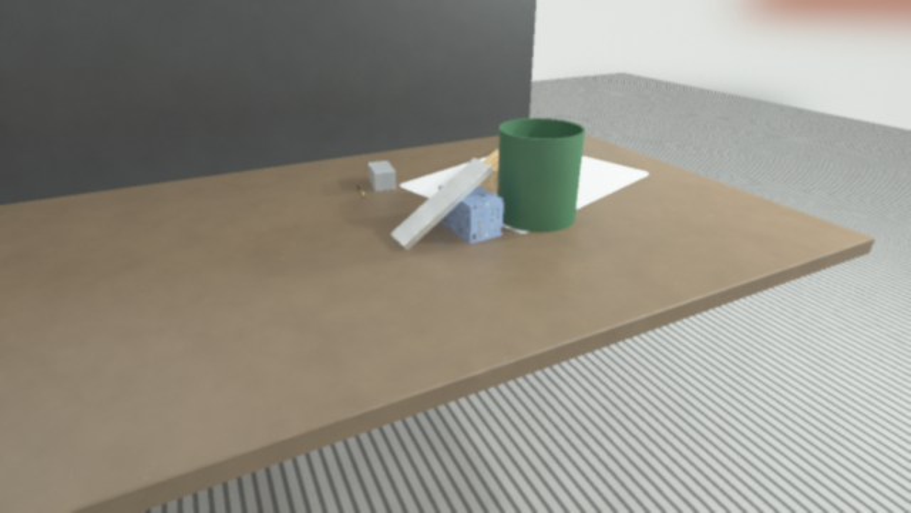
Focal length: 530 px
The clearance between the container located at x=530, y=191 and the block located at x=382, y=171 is 219 millimeters.
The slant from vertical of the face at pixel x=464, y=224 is 0 deg.
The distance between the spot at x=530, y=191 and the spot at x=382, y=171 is 323 millimeters.
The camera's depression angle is 28 deg.
